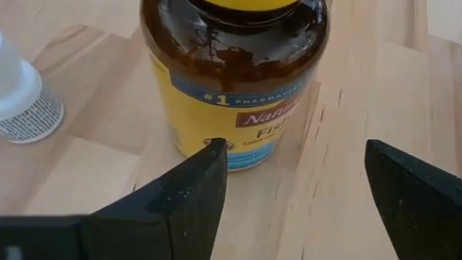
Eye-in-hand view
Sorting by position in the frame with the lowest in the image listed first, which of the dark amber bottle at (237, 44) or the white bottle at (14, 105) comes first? the white bottle
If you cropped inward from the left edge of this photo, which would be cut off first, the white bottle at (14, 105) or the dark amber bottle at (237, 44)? the white bottle
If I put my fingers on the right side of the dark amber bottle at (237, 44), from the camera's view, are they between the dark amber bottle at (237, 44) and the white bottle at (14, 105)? no
